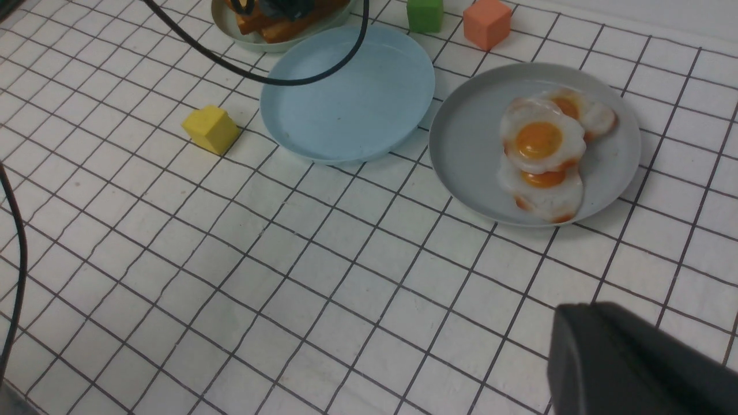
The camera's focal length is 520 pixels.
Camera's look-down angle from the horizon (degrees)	58
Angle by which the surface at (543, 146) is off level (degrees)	8
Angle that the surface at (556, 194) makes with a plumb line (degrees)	85
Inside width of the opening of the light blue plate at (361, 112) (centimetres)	16.8
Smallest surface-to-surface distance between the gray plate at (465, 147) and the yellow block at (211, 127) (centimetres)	20.9
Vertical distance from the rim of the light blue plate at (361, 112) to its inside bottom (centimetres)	1.6
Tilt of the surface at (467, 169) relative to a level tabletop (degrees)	1
